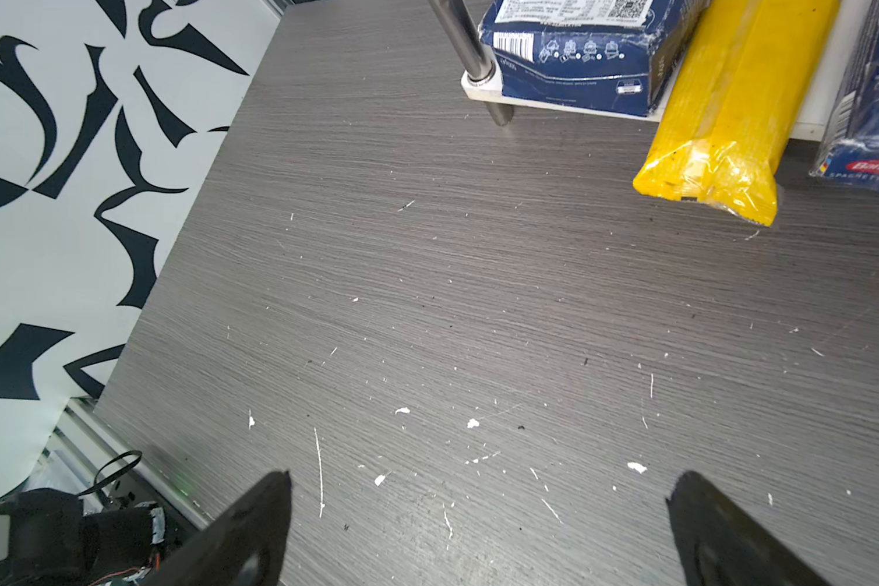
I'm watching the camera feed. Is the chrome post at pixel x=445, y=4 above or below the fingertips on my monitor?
above
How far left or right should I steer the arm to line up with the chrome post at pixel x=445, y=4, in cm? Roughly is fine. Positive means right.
-3
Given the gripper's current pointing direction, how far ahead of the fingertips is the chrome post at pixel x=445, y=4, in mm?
315
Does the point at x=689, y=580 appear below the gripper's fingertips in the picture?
yes
